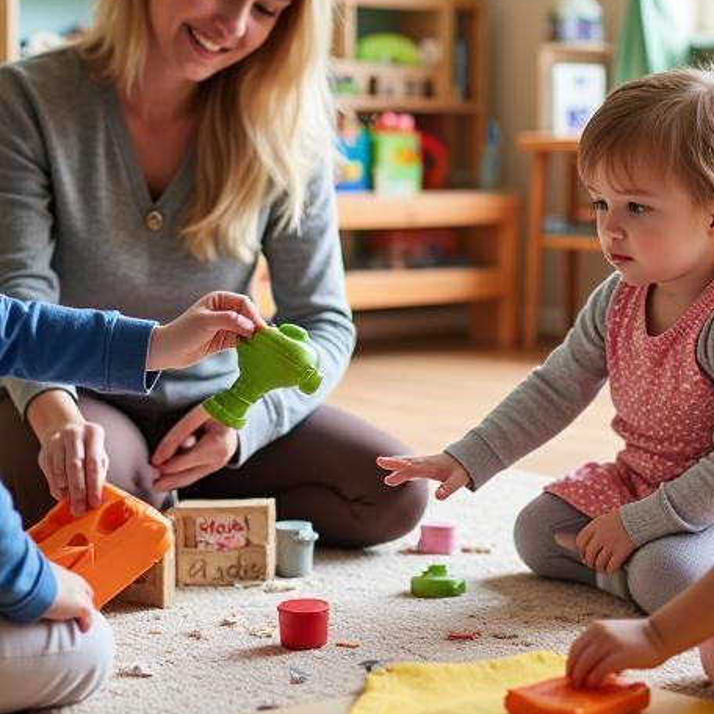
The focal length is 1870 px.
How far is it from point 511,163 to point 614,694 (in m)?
4.02

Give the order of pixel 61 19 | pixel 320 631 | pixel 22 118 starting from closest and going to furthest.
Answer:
pixel 320 631
pixel 22 118
pixel 61 19

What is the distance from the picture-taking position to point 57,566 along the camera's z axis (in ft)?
5.59

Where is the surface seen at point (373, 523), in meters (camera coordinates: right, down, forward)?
(0.02, 0.20, 2.31)

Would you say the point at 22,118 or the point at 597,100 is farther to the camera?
the point at 597,100

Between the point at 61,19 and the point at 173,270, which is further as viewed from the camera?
the point at 61,19

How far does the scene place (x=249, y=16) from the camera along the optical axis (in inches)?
84.0

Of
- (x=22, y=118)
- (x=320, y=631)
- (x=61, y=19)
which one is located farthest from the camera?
(x=61, y=19)

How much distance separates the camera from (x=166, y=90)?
2.25 meters

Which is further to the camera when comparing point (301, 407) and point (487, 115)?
point (487, 115)

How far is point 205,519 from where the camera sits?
2111mm

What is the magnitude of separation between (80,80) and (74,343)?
591 millimetres

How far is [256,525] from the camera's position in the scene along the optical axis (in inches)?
84.0

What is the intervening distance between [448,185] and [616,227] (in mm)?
3503

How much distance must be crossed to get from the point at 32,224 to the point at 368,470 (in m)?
0.50

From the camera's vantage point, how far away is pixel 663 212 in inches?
75.1

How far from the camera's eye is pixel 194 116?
7.53ft

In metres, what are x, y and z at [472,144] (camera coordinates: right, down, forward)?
(0.34, -0.62, 5.43)

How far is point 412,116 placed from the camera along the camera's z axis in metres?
5.29

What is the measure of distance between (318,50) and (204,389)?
428 mm

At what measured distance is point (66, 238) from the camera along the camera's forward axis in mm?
2223

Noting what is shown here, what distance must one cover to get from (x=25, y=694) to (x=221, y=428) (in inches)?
23.0

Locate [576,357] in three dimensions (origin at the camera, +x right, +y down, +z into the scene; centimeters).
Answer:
(25, 0, 210)
